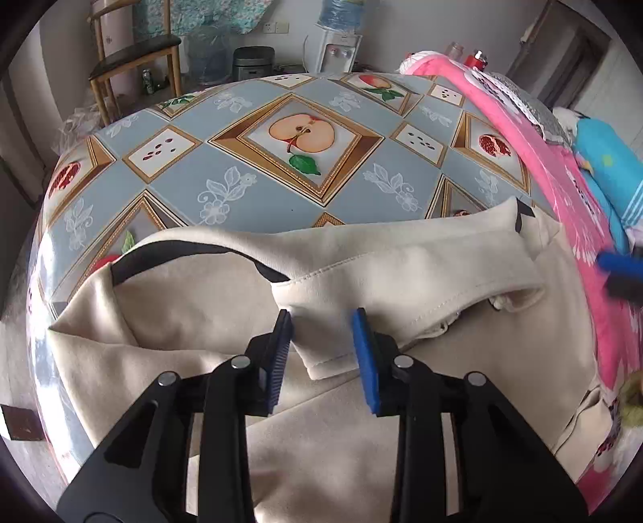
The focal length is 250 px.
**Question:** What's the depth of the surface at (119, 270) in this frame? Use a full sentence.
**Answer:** The depth of the surface at (119, 270) is 11.4 centimetres.

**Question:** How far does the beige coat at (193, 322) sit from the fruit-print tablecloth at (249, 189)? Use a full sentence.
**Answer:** As the crow flies, the fruit-print tablecloth at (249, 189) to the beige coat at (193, 322) is 10.9 centimetres.

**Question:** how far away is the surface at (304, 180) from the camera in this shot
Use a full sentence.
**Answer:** The distance from the camera to the surface at (304, 180) is 19.6 centimetres.

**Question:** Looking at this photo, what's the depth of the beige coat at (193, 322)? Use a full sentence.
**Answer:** Measured from the camera, the beige coat at (193, 322) is 12.0 centimetres away.

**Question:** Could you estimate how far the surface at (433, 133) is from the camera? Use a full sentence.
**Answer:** The distance between the camera and the surface at (433, 133) comes out to 28.4 centimetres.

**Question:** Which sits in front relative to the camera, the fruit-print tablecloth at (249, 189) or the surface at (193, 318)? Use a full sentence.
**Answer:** Comparing the fruit-print tablecloth at (249, 189) and the surface at (193, 318), the smaller distance from the camera belongs to the surface at (193, 318).

